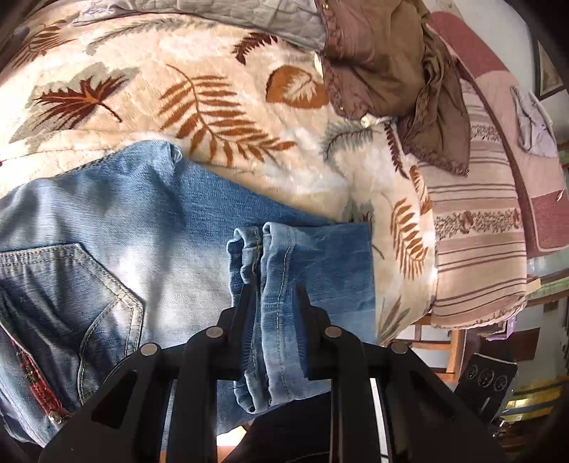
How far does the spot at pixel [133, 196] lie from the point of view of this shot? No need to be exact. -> 5 inches
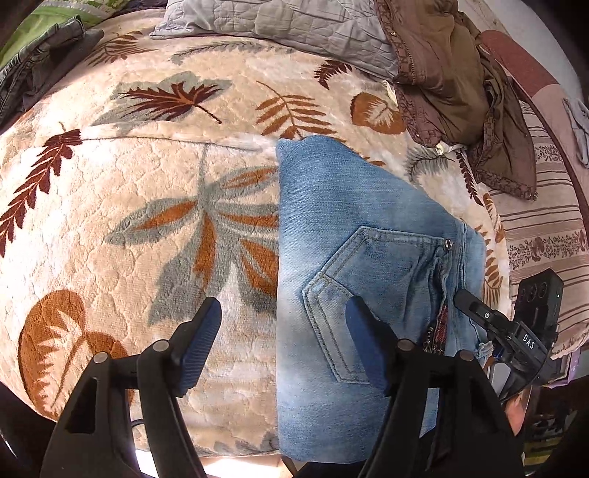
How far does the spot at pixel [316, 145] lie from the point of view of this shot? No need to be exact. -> 6 inches
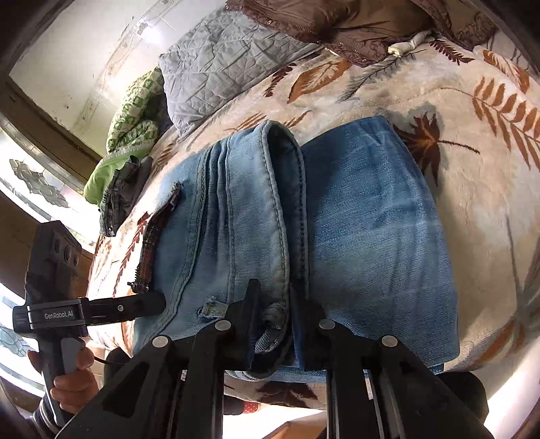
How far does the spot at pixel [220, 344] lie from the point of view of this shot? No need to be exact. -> 3 inches
